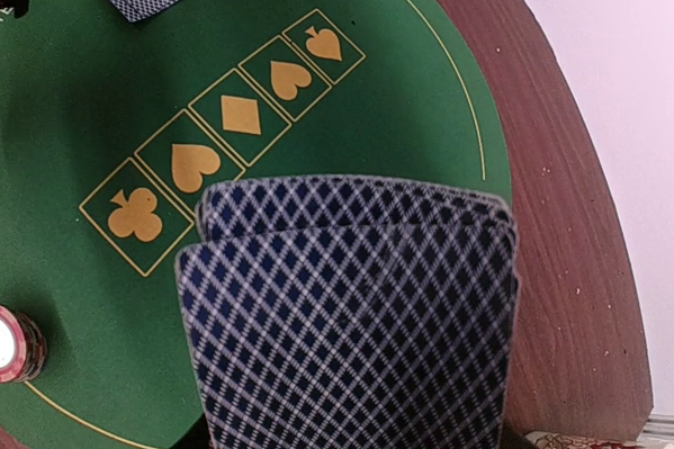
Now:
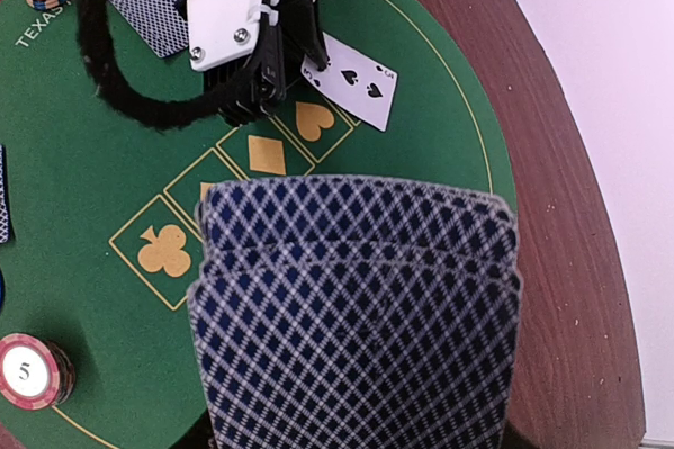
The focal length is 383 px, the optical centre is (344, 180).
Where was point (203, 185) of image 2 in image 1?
[175, 147]
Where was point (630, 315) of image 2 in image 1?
[633, 285]
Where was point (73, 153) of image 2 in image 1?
[45, 121]
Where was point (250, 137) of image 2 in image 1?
[223, 97]
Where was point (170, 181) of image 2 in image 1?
[141, 144]
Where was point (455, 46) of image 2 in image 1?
[438, 8]
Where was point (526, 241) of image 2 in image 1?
[520, 205]
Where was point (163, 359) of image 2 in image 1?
[136, 329]
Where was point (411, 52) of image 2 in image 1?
[392, 12]
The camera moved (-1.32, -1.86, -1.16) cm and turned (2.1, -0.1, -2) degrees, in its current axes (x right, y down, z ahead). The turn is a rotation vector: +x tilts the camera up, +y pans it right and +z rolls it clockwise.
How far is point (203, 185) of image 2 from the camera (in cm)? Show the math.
In image 1: (175, 147)
Lens distortion: too large to triangulate
Depth by eye ≈ 22.4 cm
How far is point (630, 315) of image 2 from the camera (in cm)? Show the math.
In image 1: (633, 285)
Lens distortion: too large to triangulate
Depth by eye ≈ 42.6 cm
